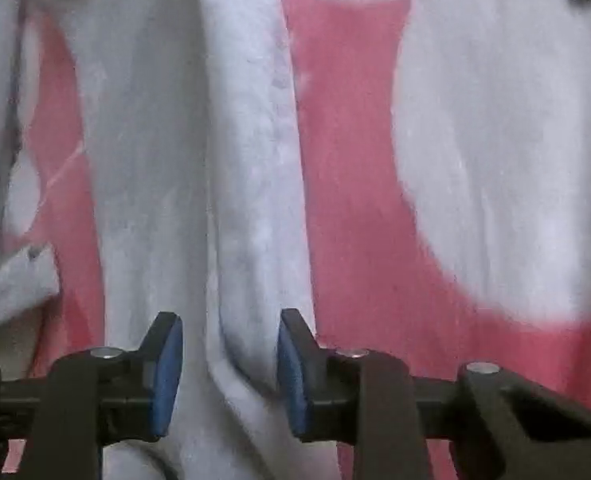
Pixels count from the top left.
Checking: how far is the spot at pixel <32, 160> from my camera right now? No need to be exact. 42 centimeters
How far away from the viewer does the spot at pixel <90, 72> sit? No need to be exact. 30 centimeters
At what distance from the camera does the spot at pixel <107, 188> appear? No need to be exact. 29 centimeters
